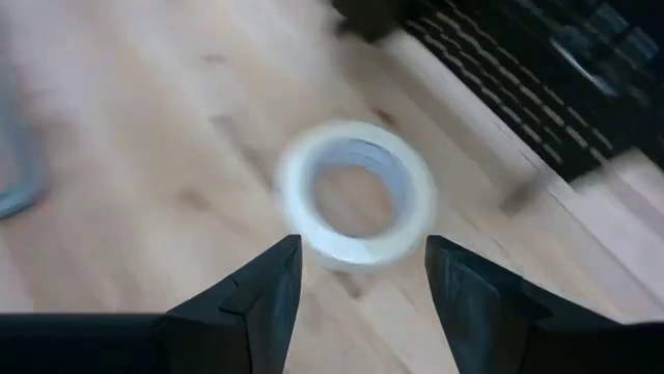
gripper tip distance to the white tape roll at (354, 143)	16.9 cm.
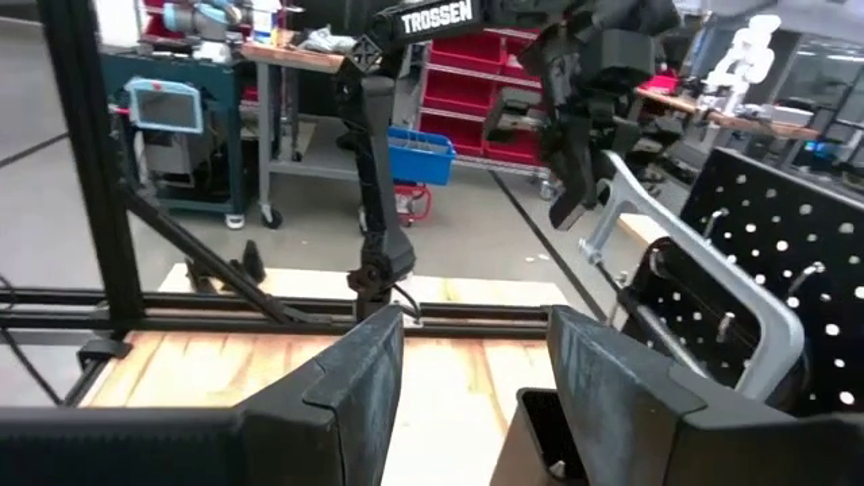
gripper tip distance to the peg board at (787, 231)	27.6 cm.
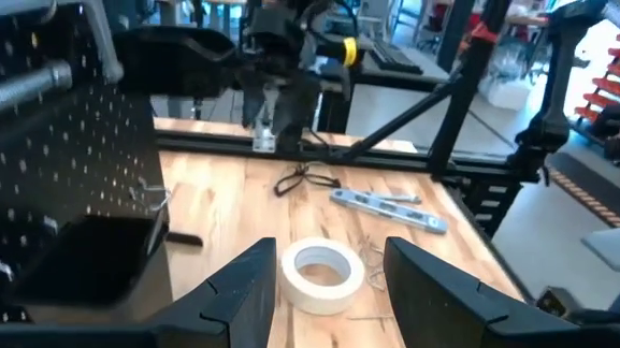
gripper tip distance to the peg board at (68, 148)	27.3 cm.
